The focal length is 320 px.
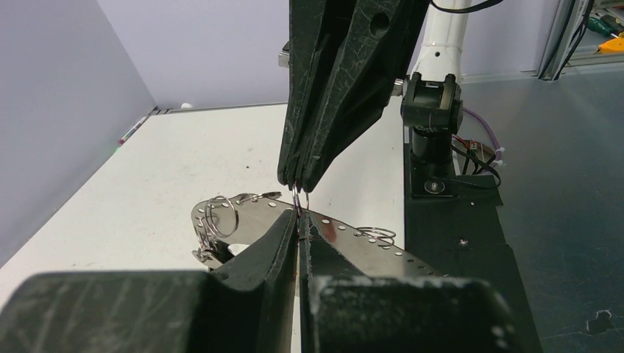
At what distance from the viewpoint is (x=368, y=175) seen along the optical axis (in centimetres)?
56.2

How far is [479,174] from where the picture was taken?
20.08 inches

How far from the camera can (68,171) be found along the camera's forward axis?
0.735 metres

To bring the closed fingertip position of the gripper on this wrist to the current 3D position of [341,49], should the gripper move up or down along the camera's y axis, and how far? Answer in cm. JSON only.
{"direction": "up", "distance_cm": 7.5}

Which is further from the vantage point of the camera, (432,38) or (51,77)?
(51,77)

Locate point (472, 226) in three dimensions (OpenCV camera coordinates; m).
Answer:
(0.226, 0.063, 0.440)

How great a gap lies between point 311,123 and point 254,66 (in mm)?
750

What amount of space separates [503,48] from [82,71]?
0.972 metres

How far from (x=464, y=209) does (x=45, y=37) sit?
896mm

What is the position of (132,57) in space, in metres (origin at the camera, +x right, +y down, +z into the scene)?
(-0.503, -0.348, 0.895)

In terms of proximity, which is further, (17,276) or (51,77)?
(51,77)

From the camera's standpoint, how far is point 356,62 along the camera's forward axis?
0.140 metres

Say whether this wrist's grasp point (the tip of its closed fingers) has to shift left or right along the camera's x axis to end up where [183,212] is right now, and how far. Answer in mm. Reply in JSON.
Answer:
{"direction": "left", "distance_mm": 228}

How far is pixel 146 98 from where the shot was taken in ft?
3.152

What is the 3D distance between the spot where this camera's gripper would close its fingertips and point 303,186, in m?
0.014

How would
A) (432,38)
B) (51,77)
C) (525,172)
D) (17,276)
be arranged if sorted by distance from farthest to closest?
(51,77) → (17,276) → (525,172) → (432,38)

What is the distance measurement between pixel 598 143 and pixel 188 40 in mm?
899

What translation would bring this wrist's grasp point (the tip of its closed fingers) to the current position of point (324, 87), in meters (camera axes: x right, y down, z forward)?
(0.012, -0.061, 0.002)

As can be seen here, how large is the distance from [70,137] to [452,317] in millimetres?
916

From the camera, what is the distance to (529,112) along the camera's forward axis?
600 millimetres

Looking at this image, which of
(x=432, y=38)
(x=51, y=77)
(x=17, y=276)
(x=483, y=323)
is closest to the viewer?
(x=483, y=323)

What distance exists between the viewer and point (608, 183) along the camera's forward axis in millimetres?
452

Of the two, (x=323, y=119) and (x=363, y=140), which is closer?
(x=323, y=119)

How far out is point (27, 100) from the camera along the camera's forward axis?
0.647 metres

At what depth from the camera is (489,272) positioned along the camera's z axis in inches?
15.27

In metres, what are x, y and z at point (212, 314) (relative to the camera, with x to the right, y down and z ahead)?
(-0.013, 0.017, 0.041)

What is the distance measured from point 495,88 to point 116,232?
0.816 meters
